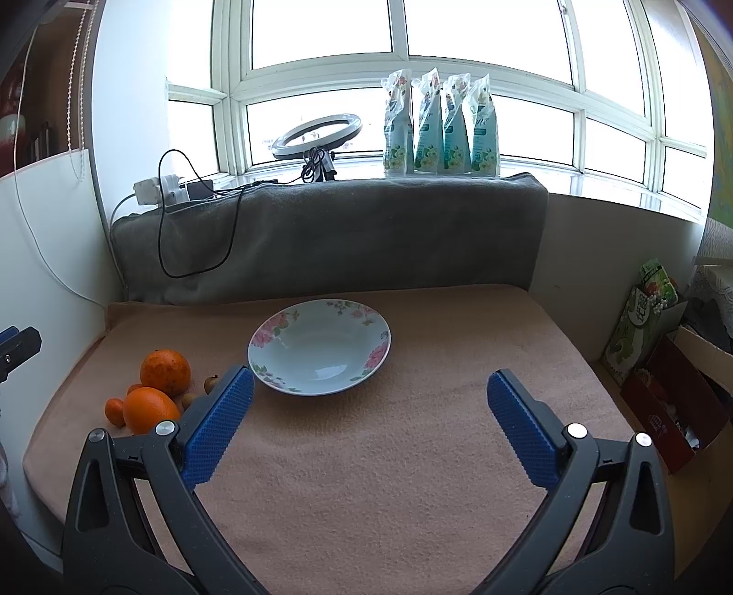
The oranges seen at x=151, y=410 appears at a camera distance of 8 in.
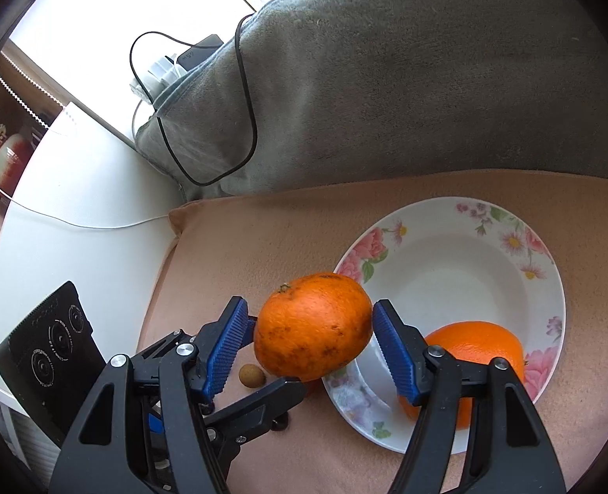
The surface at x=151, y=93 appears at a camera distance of 8 in.
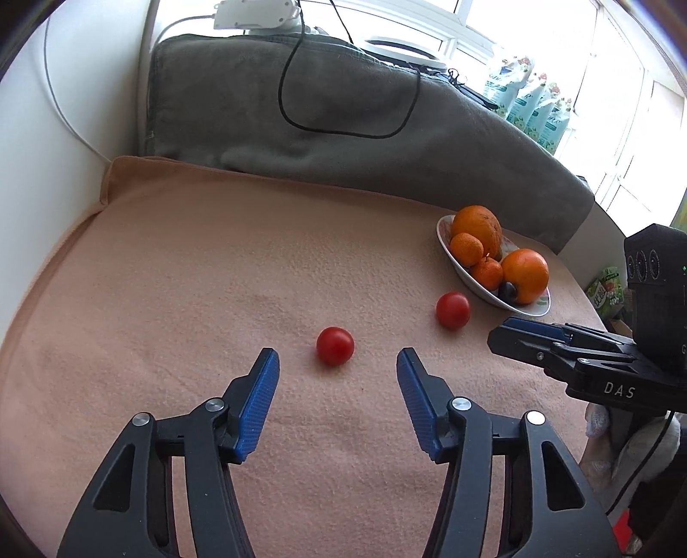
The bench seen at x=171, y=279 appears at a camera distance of 7 in.
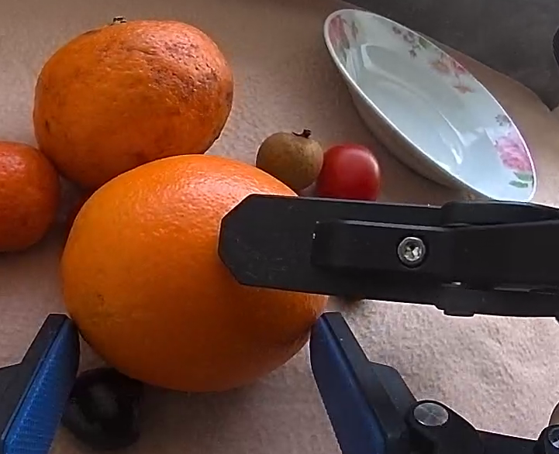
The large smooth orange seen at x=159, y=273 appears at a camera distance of 4 in.
